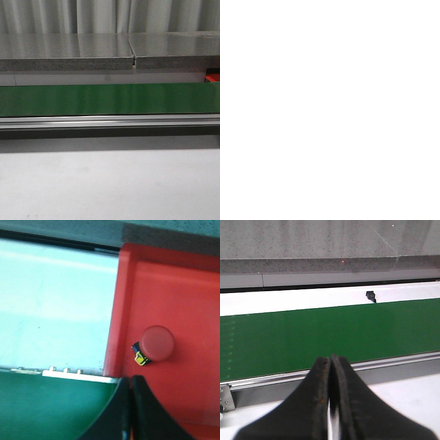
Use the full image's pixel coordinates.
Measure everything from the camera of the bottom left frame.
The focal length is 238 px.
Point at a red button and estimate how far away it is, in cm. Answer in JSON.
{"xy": [157, 342], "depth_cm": 25.1}
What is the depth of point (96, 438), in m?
0.067
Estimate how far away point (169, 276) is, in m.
0.343
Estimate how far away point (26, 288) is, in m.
0.330
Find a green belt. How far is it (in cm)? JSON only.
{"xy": [36, 414], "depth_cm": 23.6}
